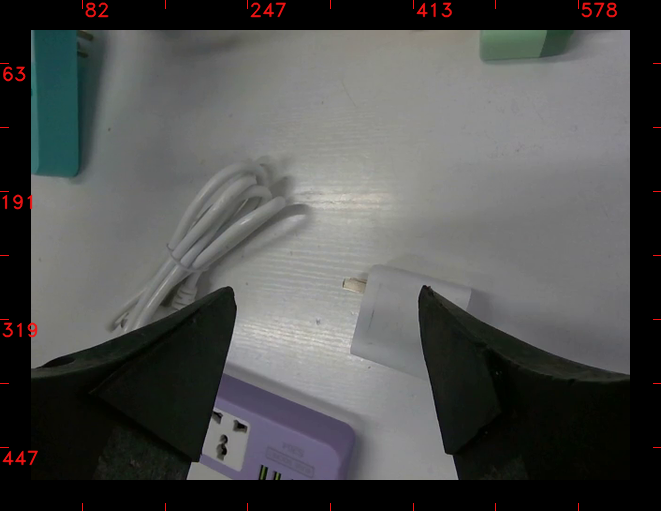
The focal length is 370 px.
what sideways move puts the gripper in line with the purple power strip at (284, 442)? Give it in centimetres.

2.7 centimeters to the left

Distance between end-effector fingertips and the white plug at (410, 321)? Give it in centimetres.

6.9 centimeters

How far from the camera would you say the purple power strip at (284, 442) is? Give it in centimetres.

22.4 centimeters

